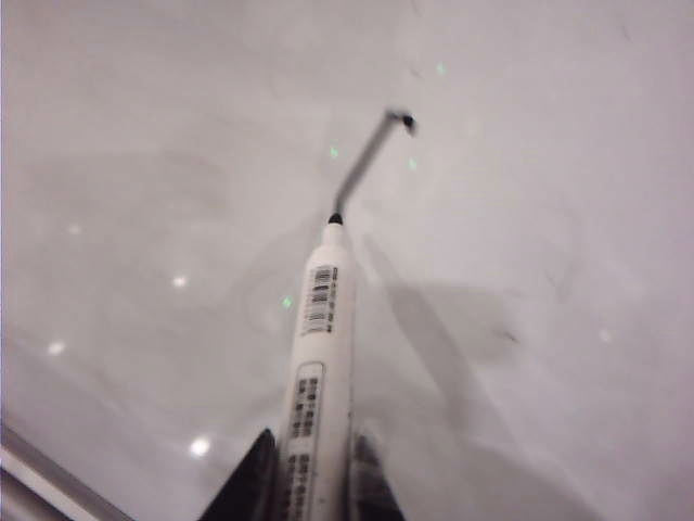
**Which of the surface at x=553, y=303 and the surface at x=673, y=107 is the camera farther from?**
surface at x=553, y=303

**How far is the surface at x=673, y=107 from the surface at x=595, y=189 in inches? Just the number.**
1.1

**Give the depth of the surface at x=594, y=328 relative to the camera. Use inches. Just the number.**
6.1

